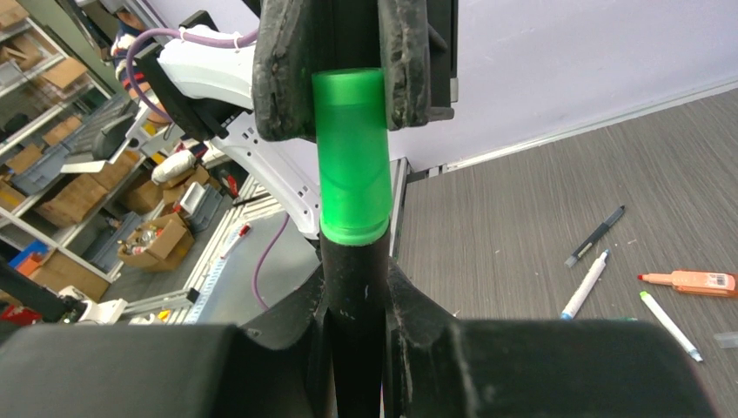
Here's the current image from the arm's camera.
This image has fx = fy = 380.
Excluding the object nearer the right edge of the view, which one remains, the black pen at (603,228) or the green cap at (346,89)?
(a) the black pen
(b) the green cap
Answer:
(b)
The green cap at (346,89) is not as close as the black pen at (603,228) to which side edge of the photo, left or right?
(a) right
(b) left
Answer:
(a)
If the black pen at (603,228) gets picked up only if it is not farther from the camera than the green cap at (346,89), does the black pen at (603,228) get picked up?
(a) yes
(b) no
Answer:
(b)
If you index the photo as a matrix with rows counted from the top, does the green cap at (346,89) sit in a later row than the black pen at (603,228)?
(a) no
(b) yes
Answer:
(a)
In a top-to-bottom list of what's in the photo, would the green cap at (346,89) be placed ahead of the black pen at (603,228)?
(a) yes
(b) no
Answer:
(a)
